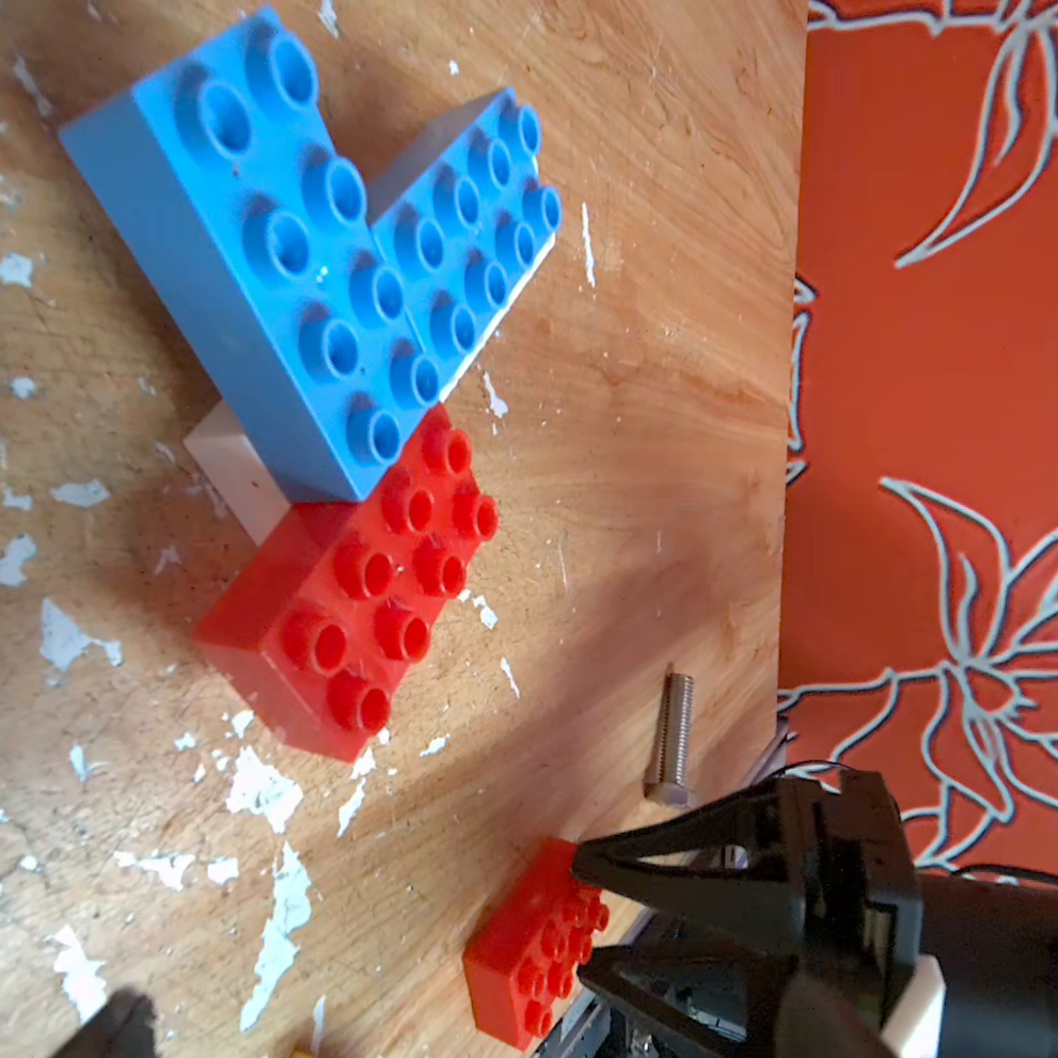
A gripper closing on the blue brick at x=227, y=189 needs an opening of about 3 centimetres.
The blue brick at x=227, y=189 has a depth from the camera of 10 centimetres.
